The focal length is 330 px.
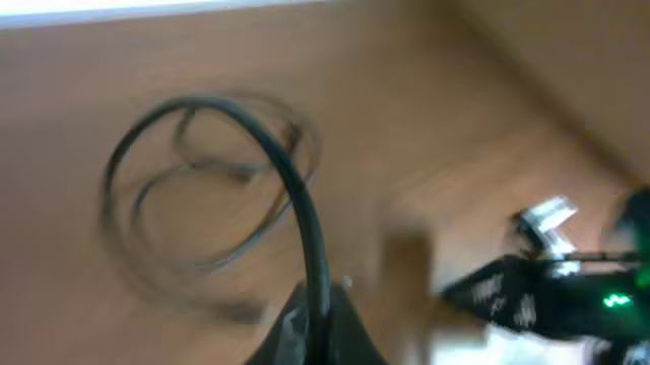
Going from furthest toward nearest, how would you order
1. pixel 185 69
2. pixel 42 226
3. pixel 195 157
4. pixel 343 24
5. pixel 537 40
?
1. pixel 537 40
2. pixel 343 24
3. pixel 185 69
4. pixel 195 157
5. pixel 42 226

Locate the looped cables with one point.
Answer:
(313, 254)

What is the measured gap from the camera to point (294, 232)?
384 mm

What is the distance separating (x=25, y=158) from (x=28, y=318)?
16.1 centimetres

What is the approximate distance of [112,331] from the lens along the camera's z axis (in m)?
0.278

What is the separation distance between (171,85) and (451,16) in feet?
2.536

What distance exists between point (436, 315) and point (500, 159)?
350 millimetres

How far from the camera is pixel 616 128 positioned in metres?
0.704

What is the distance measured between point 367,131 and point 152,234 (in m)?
0.334

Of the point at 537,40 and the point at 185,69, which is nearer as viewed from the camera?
the point at 185,69

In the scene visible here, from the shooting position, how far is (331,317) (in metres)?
0.072

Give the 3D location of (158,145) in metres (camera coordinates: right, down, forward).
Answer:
(-0.196, -0.044, 0.385)

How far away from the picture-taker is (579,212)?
60.2cm

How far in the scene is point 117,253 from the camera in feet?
1.018

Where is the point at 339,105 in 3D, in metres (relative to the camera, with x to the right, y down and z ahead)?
(0.022, -0.124, 0.530)

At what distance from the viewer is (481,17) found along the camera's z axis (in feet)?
2.739

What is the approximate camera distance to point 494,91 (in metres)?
0.738

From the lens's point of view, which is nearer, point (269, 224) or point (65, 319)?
point (65, 319)
